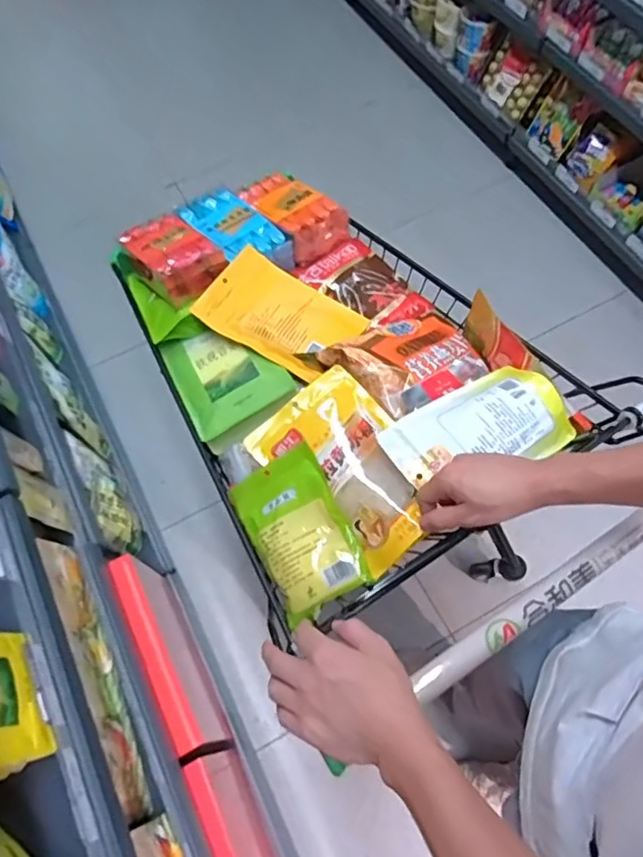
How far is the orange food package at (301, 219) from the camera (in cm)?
93.0
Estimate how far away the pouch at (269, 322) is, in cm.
81.8
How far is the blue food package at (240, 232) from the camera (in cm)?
90.9
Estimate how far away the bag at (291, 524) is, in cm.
65.6
